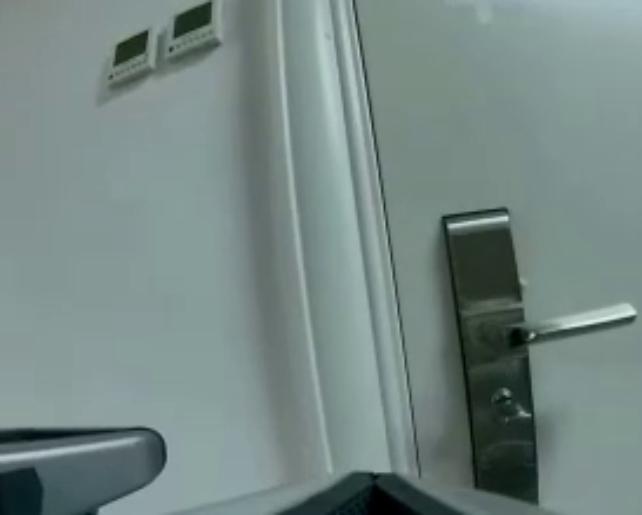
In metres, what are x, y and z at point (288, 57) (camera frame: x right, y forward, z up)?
(-0.044, 0.411, 0.242)

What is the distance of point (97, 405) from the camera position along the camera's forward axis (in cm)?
44.3

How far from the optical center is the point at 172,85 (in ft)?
1.528

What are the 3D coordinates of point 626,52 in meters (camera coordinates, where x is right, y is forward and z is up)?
(0.360, 0.312, 0.266)

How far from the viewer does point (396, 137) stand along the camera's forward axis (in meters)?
0.378

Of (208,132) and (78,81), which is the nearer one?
(208,132)

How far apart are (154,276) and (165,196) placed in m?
0.101

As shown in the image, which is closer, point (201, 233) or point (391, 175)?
point (391, 175)

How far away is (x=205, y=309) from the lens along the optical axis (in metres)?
0.408

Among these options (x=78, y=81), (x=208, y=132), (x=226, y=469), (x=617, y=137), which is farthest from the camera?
(x=78, y=81)

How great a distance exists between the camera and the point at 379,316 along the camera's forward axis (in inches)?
13.97

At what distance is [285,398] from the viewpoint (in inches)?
14.54

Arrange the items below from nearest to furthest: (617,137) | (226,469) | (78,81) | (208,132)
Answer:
(617,137) < (226,469) < (208,132) < (78,81)

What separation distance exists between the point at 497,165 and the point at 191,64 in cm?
41.8

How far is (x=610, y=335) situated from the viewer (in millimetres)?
288

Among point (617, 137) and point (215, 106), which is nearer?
point (617, 137)

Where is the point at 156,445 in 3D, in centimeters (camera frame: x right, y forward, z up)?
(-8.2, 15.2, -8.8)

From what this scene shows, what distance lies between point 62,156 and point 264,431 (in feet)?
1.705

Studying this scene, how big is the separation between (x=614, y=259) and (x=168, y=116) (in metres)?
0.568

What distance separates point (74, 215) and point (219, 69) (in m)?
0.295

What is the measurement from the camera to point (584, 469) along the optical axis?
0.901 feet

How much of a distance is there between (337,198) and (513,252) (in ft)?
0.627

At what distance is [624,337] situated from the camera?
11.12 inches
